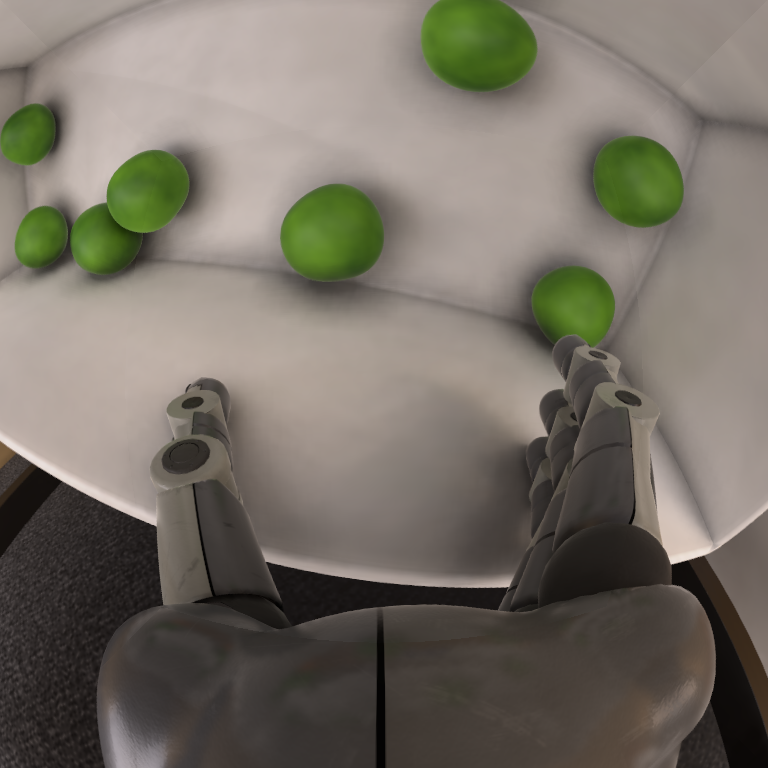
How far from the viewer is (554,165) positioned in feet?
0.736

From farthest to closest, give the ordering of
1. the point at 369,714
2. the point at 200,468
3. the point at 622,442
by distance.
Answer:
1. the point at 200,468
2. the point at 622,442
3. the point at 369,714

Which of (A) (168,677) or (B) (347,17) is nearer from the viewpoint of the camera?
(A) (168,677)

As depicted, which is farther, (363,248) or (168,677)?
(363,248)

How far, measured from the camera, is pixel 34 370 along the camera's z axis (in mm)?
144

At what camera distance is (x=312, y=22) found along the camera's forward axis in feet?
0.498

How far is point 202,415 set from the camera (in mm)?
119

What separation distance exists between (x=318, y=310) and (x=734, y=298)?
363 mm

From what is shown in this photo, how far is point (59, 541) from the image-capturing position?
2.150 feet

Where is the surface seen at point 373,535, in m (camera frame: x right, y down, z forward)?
(-0.005, 0.065, 0.132)

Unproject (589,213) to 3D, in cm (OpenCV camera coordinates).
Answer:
(20.0, -16.6, 24.7)

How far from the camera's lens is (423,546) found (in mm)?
131

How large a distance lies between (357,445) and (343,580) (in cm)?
74.0

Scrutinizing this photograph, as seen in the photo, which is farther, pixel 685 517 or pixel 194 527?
pixel 685 517

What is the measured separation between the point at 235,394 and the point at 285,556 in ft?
0.322

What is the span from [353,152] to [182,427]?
256 millimetres

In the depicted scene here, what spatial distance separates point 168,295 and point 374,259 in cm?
18.7

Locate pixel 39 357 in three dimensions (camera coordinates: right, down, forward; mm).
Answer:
(-266, -20, 154)

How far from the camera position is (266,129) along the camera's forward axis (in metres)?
0.221

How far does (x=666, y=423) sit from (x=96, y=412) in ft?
1.451

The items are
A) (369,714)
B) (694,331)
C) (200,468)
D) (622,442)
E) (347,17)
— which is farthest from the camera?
(694,331)

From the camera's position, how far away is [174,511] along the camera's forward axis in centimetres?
7.3

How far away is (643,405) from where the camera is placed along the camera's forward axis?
0.077m
